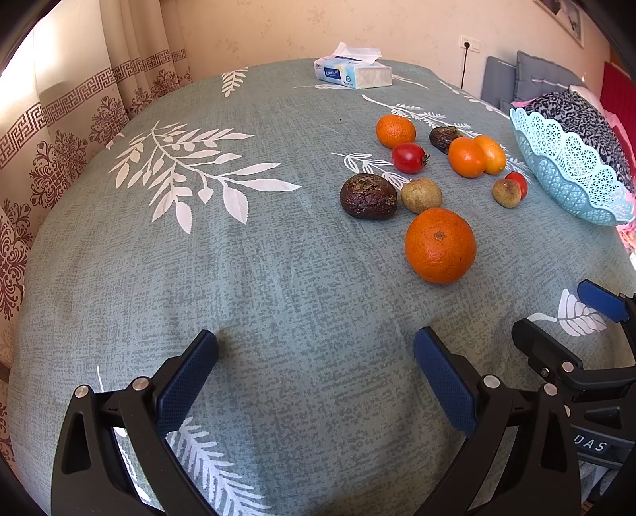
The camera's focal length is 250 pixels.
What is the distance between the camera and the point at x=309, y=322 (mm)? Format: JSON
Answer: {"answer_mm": 115}
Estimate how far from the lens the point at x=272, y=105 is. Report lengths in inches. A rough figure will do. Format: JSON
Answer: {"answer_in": 12}
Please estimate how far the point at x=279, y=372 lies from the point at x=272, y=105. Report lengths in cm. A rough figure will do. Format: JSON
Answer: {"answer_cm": 34}
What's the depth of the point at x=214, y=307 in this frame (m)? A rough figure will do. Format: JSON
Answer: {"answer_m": 0.12}
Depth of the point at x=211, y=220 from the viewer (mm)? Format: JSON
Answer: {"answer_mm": 164}
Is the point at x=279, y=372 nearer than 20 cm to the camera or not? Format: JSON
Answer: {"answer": true}
